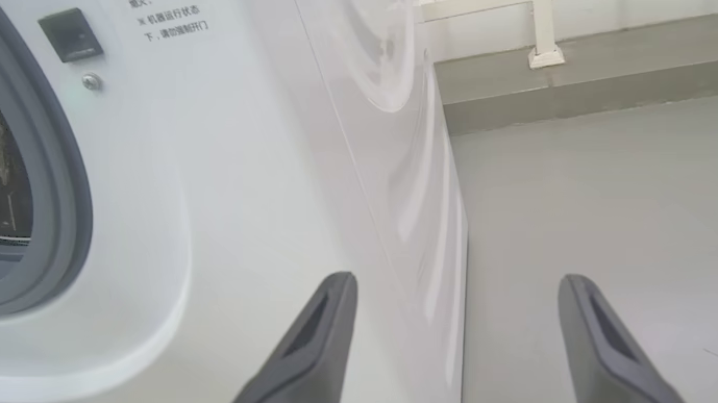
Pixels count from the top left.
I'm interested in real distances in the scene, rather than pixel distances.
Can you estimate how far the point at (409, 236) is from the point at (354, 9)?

Approx. 17.1cm

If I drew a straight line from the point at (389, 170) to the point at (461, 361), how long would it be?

Approx. 29.9cm

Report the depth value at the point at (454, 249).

Approx. 62.1cm

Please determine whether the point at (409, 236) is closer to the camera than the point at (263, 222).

No

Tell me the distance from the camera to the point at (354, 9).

Approx. 34.0cm

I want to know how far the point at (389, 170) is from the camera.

Approx. 37.4cm

